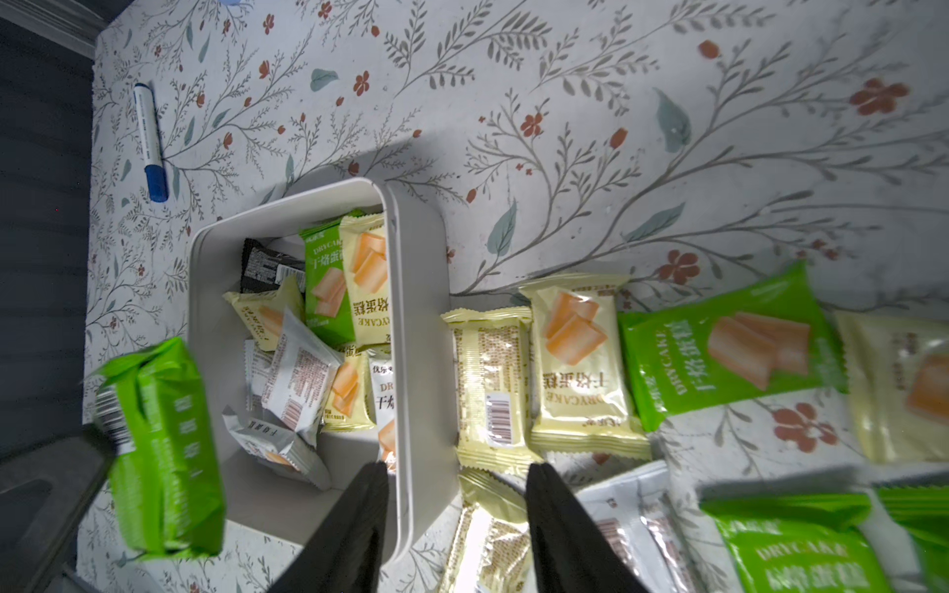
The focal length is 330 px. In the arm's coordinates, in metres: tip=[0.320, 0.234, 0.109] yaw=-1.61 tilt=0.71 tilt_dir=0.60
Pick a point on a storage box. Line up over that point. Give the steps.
Storage box: pixel (421, 307)
Spot straight below the gripper: (537, 410)
Offset right in the picture ≈ -0.058 m
Offset up in the picture ≈ 0.050 m
Picture right, in the arm's axes = (cos(yaw), sin(yaw)) = (cos(-1.61), sin(-1.61)) = (-0.039, -0.999)
Picture up, in the arm's axes = (-sin(yaw), cos(yaw)) = (0.999, -0.039)
Move = offset right × picture right + offset up × picture up = -0.058 × (-0.039, -0.999) + 0.050 × (0.999, -0.039) = (0.052, 0.056) m
New position = tip + move = (0.320, 0.234) + (0.052, 0.056) = (0.372, 0.290) m
Length of the move = √(0.052² + 0.056²) = 0.076 m
Lined up already (within 0.02 m)? 0.076 ≥ 0.02, so no
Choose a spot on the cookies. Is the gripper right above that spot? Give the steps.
Cookies: pixel (574, 359)
Spot straight below the gripper: (537, 410)
Offset right in the picture ≈ 0.018 m
Offset up in the picture ≈ 0.026 m
Picture right, in the arm's axes = (cos(yaw), sin(yaw)) = (cos(-1.61), sin(-1.61)) = (-0.039, -0.999)
Picture up, in the arm's axes = (-sin(yaw), cos(yaw)) = (0.999, -0.039)
Move = offset right × picture right + offset up × picture up = 0.018 × (-0.039, -0.999) + 0.026 × (0.999, -0.039) = (0.025, -0.019) m
New position = tip + move = (0.320, 0.234) + (0.025, -0.019) = (0.345, 0.215) m
Length of the move = √(0.025² + (-0.019)²) = 0.031 m
Lined up (within 0.02 m)? 0.031 ≥ 0.02, so no
